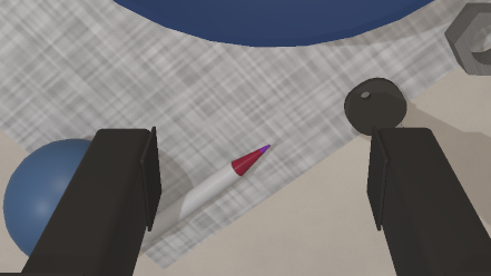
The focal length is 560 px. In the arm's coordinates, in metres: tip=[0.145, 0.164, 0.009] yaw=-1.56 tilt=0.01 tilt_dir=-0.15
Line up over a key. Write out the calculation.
Key: at (375, 106)
Going straight down, the gripper lands at: (262, 21)
Offset right in the picture ≈ 0.048 m
Offset up in the picture ≈ -0.037 m
Picture right, in the arm's axes = (cos(yaw), sin(yaw)) = (cos(-1.56), sin(-1.56)) = (0.011, -1.000)
Picture up, in the arm's axes = (-sin(yaw), cos(yaw)) = (1.000, 0.011)
Move = offset right × picture right + offset up × picture up = 0.048 × (0.011, -1.000) + (-0.037) × (1.000, 0.011) = (-0.036, -0.048) m
New position = tip + move = (0.145, 0.164) + (-0.036, -0.048) = (0.109, 0.116) m
Length of the move = √((-0.036)² + (-0.048)²) = 0.060 m
Lined up before moving (within 0.02 m)? 0.060 ≥ 0.02, so no
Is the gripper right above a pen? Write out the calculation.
Pen: at (200, 195)
Going straight down, the gripper lands at: (262, 21)
Offset right in the picture ≈ -0.028 m
Offset up in the picture ≈ -0.078 m
Picture right, in the arm's axes = (cos(yaw), sin(yaw)) = (cos(-1.56), sin(-1.56)) = (0.011, -1.000)
Picture up, in the arm's axes = (-sin(yaw), cos(yaw)) = (1.000, 0.011)
Move = offset right × picture right + offset up × picture up = -0.028 × (0.011, -1.000) + (-0.078) × (1.000, 0.011) = (-0.078, 0.027) m
New position = tip + move = (0.145, 0.164) + (-0.078, 0.027) = (0.067, 0.191) m
Length of the move = √((-0.078)² + 0.027²) = 0.083 m
Lined up (within 0.02 m)? 0.083 ≥ 0.02, so no
